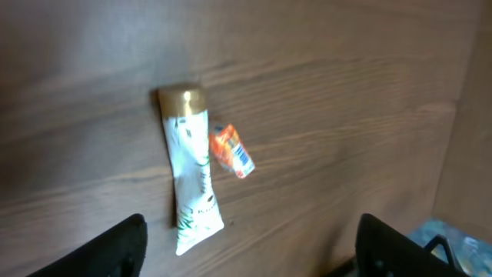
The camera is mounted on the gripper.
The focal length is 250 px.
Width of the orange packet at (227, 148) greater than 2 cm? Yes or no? yes
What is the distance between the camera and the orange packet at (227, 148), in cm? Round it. 29 cm from the camera.
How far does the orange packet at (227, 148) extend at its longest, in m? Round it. Estimated 0.08 m.
